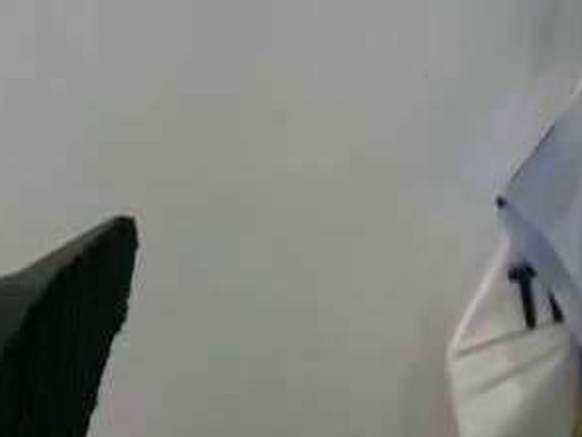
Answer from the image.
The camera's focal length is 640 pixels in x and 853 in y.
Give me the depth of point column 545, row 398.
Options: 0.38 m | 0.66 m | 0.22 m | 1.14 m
0.38 m

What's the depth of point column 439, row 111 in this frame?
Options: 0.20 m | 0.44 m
0.44 m

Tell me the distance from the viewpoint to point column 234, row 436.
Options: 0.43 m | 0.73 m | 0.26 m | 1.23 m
0.43 m

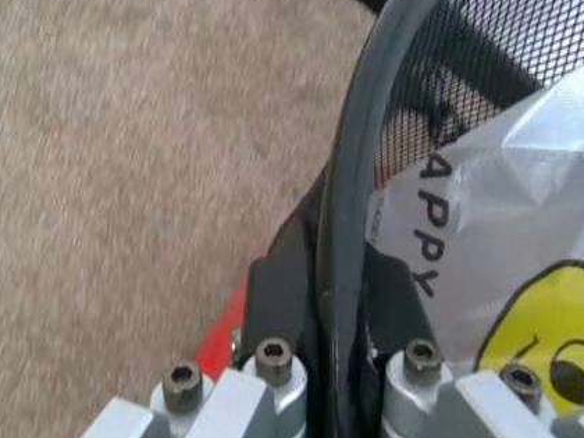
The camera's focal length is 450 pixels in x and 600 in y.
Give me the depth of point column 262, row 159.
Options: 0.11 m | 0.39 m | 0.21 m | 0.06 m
0.39 m

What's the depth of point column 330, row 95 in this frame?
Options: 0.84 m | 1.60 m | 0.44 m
0.44 m

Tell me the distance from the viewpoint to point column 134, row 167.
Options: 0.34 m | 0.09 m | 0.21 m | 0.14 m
0.34 m

